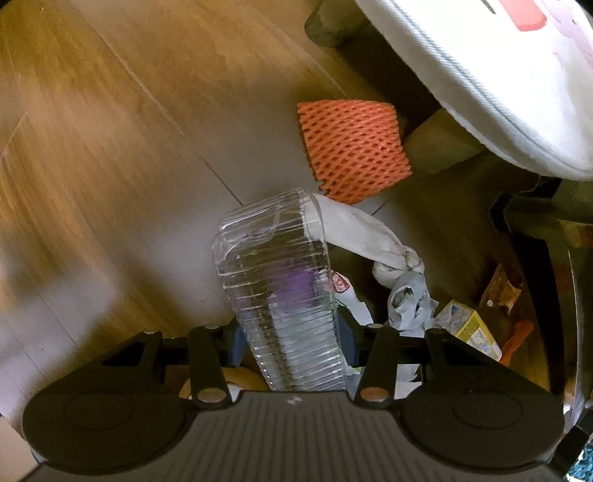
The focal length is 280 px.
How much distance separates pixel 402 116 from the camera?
0.739ft

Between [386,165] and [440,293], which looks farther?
[440,293]

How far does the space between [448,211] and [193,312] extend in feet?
0.878

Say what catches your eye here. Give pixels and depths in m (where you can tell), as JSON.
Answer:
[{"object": "furniture leg", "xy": [441, 145], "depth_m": 0.182}, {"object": "white cushion", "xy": [500, 82]}, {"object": "clear ribbed plastic container", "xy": [282, 289]}, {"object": "orange foam net sleeve", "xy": [351, 148]}, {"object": "wooden floor", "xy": [111, 148], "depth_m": 0.213}]

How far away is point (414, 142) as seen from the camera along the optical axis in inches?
8.31

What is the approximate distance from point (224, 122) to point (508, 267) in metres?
0.348

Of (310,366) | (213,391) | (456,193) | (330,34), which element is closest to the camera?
(213,391)

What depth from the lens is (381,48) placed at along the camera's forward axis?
0.211 m

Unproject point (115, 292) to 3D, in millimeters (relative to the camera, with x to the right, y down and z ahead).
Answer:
(-183, 49, 239)

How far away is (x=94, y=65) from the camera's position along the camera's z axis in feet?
0.626

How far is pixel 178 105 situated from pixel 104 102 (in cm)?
8.9

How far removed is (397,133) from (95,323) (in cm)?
36.5

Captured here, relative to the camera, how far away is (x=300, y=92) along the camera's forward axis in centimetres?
21.6

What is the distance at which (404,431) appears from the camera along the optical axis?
0.045 metres

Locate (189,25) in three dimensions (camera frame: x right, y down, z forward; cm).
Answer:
(-10.3, -21.6, 19.3)

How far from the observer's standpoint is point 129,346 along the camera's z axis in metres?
0.078

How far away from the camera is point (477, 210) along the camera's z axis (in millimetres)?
245
